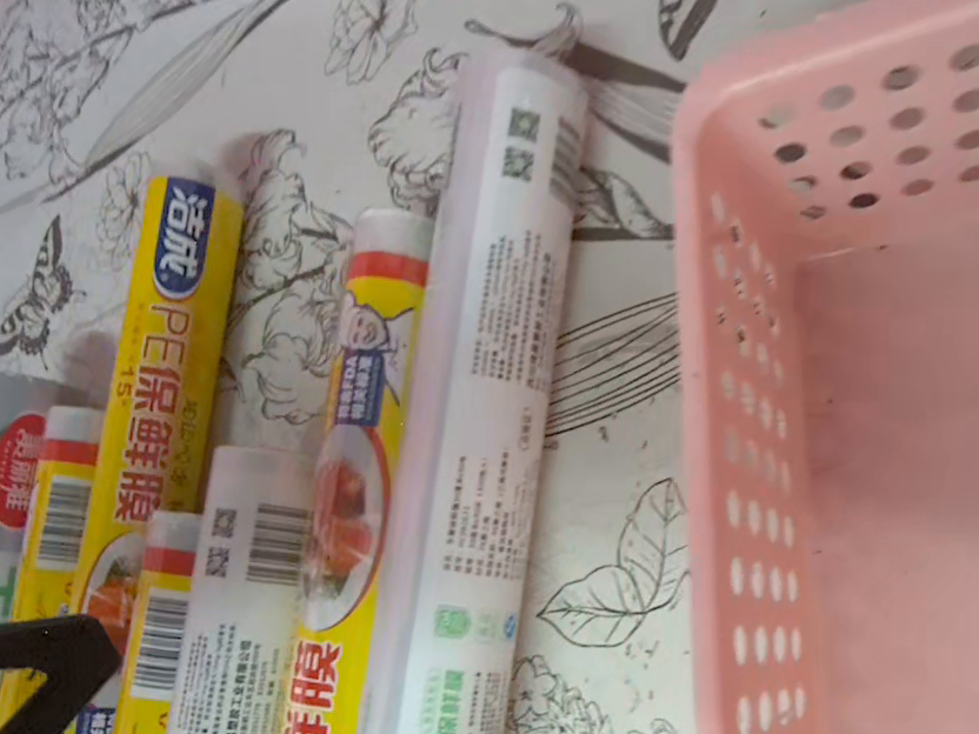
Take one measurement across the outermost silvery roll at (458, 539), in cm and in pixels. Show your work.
Actual span ≈ 4.6 cm
Edge pixels: (390, 529), (529, 550)
Span in pixels = √((529 − 390)² + (550 − 529)²) = 141 px
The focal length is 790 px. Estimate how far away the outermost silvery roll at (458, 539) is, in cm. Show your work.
Depth = focal length × actual span ÷ span in pixels = 790 × 4.6 ÷ 141 = 25.8 cm
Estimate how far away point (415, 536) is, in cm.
25.6
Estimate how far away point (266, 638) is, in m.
0.291
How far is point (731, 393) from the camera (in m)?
0.196
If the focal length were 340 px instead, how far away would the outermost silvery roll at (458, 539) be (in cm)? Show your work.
Depth = focal length × actual span ÷ span in pixels = 340 × 4.6 ÷ 141 = 11.1 cm
